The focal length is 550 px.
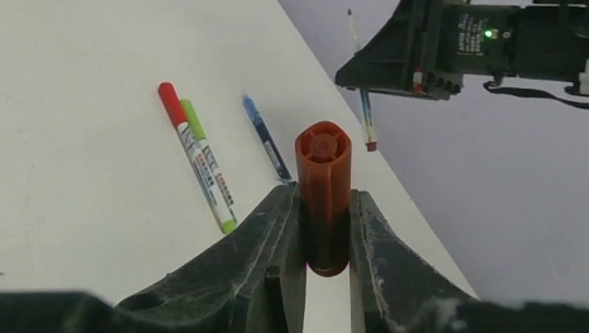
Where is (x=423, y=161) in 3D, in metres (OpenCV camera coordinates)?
(0.192, -0.008, 0.800)

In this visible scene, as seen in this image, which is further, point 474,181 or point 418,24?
point 474,181

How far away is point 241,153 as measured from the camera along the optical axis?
517 millimetres

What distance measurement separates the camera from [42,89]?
0.378 meters

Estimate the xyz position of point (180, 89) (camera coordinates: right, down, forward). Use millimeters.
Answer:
(-101, -70, 502)

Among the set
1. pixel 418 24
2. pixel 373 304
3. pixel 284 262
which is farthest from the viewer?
pixel 418 24

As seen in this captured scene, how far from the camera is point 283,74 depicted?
27.48 inches

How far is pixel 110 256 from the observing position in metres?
0.344

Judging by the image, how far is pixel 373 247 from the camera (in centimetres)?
9.7

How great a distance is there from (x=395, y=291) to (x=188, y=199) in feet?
1.184

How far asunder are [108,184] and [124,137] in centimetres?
4.9

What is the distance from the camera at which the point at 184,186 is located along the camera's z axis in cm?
43.1

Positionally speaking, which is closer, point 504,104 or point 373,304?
point 373,304

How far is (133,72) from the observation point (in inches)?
18.29

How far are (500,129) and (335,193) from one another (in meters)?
0.685

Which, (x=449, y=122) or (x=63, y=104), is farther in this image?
(x=449, y=122)

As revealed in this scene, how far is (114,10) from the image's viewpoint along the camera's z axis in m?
0.496

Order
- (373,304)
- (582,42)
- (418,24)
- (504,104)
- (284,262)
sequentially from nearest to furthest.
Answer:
(373,304)
(284,262)
(582,42)
(418,24)
(504,104)

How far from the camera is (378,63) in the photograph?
46.0 centimetres

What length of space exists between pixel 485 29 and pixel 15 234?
334 mm

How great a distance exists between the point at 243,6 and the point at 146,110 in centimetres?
32.9

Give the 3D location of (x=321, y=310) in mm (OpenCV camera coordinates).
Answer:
(24, 122, 474)
